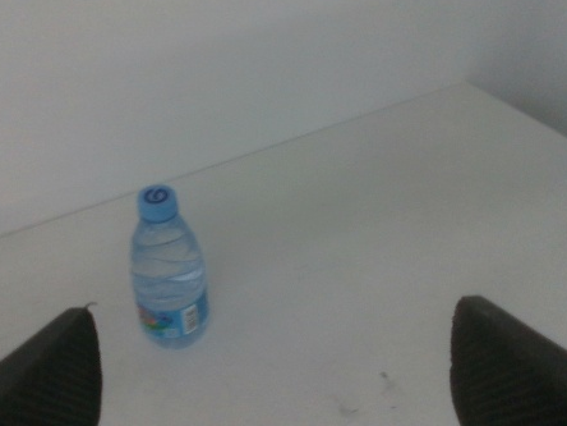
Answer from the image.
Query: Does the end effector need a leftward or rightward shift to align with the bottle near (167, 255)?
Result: Left.
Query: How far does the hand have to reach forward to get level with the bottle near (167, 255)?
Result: About 317 mm.
